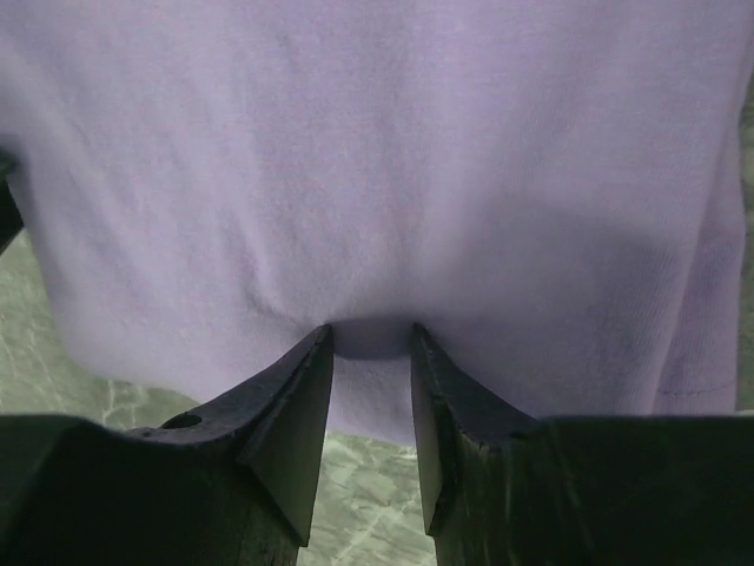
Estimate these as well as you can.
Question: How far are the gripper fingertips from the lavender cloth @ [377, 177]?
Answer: 51mm.

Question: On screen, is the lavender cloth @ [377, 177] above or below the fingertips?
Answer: Above.

